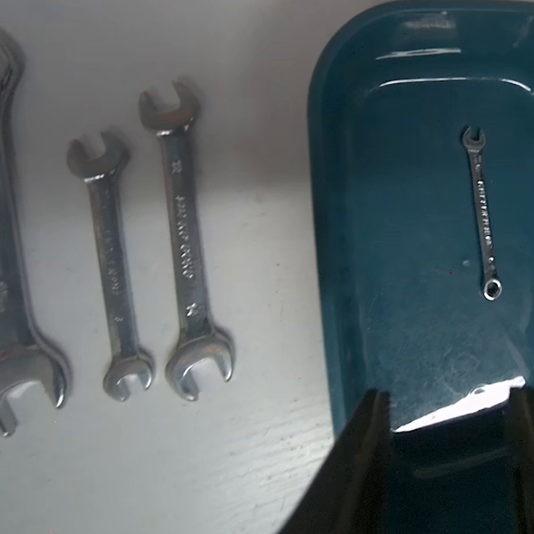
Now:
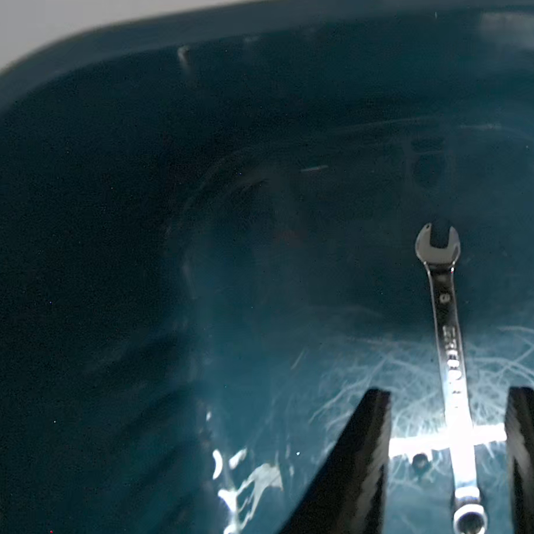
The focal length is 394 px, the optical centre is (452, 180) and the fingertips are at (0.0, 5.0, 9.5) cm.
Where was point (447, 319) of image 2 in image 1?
[479, 179]
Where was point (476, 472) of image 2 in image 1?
[494, 262]
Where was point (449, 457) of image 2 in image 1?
[480, 254]
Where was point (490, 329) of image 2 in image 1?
[500, 187]
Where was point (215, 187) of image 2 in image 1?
[363, 96]
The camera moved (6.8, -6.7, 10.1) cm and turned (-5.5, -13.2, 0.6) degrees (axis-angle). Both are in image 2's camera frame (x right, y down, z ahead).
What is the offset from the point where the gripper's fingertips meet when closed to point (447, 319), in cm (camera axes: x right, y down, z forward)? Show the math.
Same point in image 1: (479, 179)
Lens distortion: small
With the camera's turn undone = (479, 179) rotated by (5.5, 13.2, -0.6) degrees = (574, 139)
Shift in y = 139 - 319 = -180 px
Pixels from centre = 139 - 180 = -41 px
Depth = (focal length · move down - pixels from centre · move ahead) / shift = (394 · (-6.7) - (-41) · 10.1) / (-180) = (-2639.8 - (-414.1)) / (-180) = -2225.7 / (-180) = 12.4 cm
Right of the camera ≈ -0.2 cm
Down from the camera ≈ 4.1 cm
Offset = (right, down, depth) - fingertips = (-0.2, 4.1, 12.4) - (0.0, 5.0, 9.5) = (-0.2, -0.9, 2.9) cm
Between the fingers? no
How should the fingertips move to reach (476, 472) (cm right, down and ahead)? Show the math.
Same point in image 1: (494, 262)
Lens distortion: small
With the camera's turn undone = (494, 262) rotated by (5.5, 13.2, -0.6) degrees = (589, 225)
Shift in y = 225 - 472 = -247 px
Pixels from centre = 225 - 180 = 45 px
Depth = (focal length · move down - pixels from centre · move ahead) / shift = (394 · (-6.7) - 45 · 10.1) / (-247) = (-2639.8 - 454.5) / (-247) = -3094.3 / (-247) = 12.5 cm
Right of the camera ≈ 0.8 cm
Down from the camera ≈ 8.7 cm
Offset = (right, down, depth) - fingertips = (0.8, 8.7, 12.5) - (0.0, 5.0, 9.5) = (0.8, 3.7, 3.0) cm
Between the fingers? no
